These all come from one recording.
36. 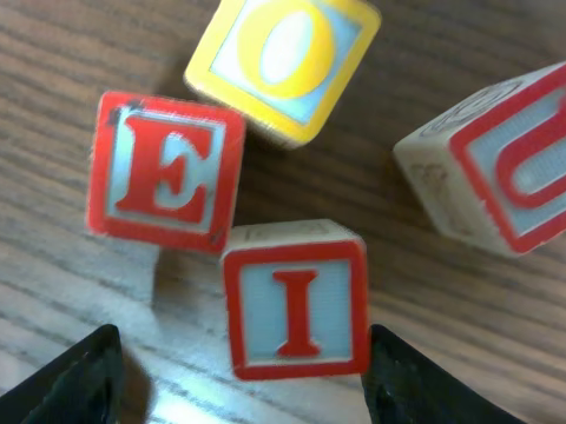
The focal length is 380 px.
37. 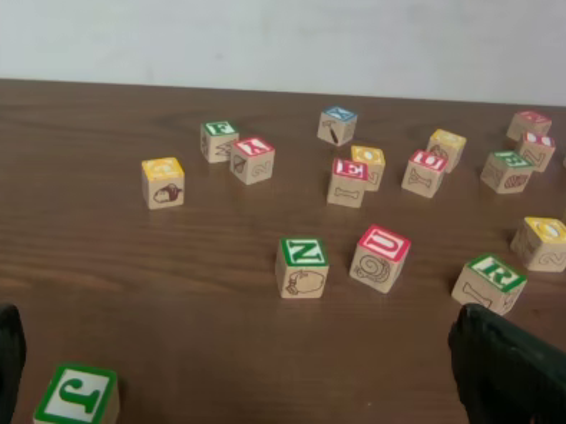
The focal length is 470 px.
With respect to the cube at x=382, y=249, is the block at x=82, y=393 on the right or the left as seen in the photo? Left.
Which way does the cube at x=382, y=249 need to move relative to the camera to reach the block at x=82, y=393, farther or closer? Closer.
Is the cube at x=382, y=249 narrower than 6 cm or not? Yep.
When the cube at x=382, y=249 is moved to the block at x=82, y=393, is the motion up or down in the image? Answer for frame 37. Down.
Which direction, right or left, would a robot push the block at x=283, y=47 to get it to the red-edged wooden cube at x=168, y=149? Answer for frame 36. Left.
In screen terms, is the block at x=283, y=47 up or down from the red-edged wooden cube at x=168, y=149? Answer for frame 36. Up.
